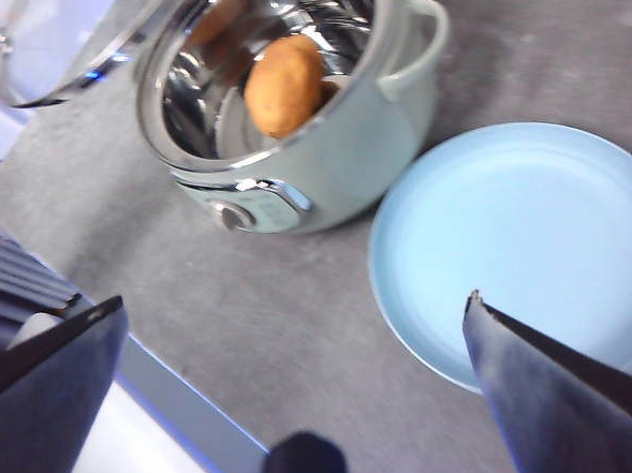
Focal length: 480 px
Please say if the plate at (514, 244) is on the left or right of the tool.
Right.
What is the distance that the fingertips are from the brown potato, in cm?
30.1 cm.
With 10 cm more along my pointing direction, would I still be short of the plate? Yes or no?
Yes.
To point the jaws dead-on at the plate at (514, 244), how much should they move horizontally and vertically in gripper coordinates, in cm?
Right: 16.0 cm / down: 7.5 cm.
